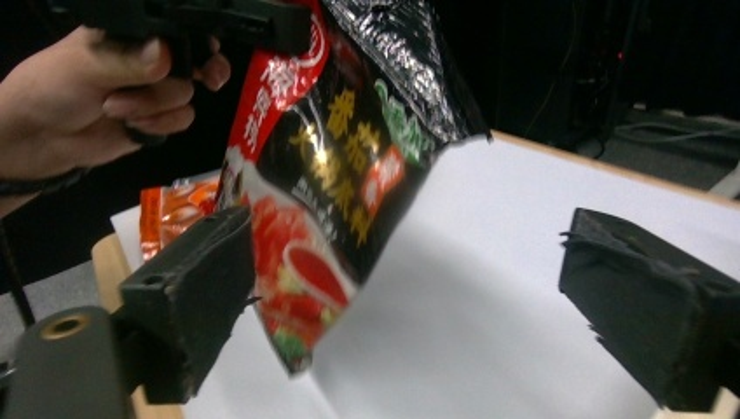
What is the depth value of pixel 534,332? 292 mm.
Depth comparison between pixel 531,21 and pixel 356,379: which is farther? Pixel 531,21.
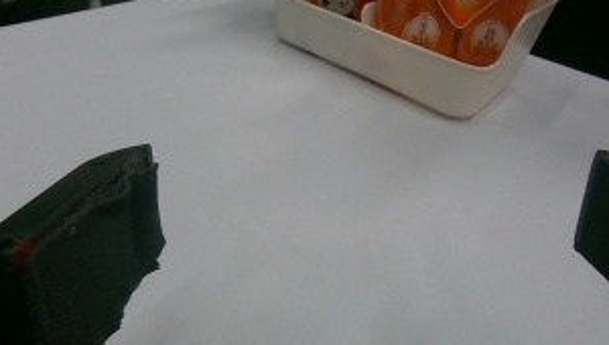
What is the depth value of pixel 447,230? 256 mm.
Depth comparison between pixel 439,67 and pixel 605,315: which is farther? Pixel 439,67.
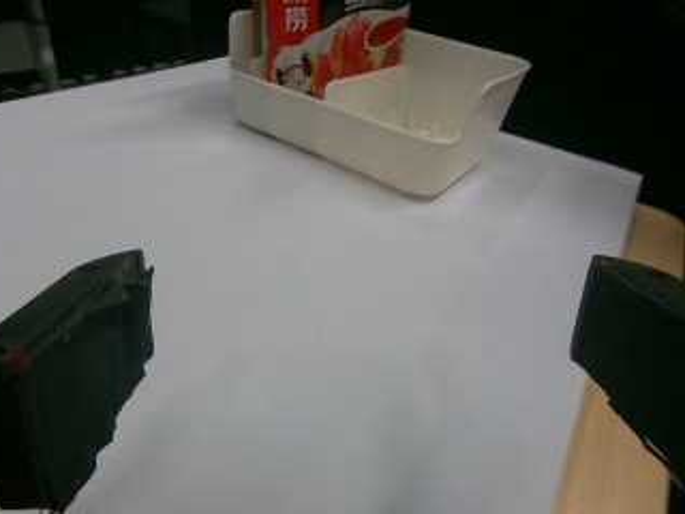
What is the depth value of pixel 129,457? 170 mm.
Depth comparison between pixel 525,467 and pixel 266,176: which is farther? Pixel 266,176.
